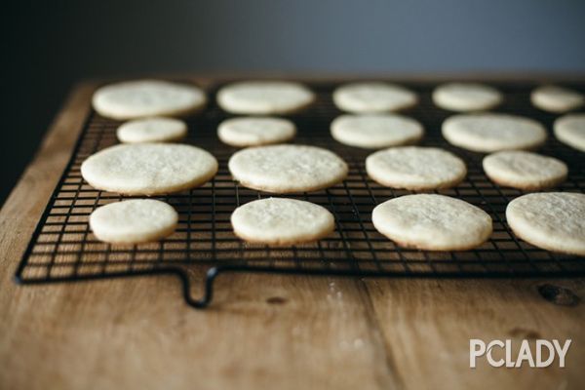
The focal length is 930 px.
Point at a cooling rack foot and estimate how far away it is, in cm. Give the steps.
Location: (206, 290)
Edge pixels: (188, 304), (216, 267)
Apparent size = √((216 − 188)² + (304 − 267)²) = 46 px
Physical size ≈ 2.1 cm
Depth = focal length × physical size ÷ apparent size = 930 × 2.1 ÷ 46 = 42.5 cm
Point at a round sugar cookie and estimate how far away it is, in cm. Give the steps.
Location: (148, 168)
Edge pixels: (81, 171), (216, 166)
Apparent size = √((216 − 81)² + (171 − 166)²) = 135 px
Physical size ≈ 7.5 cm
Depth = focal length × physical size ÷ apparent size = 930 × 7.5 ÷ 135 = 51.7 cm
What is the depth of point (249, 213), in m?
0.471
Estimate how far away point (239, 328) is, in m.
0.420
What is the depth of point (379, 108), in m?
0.642
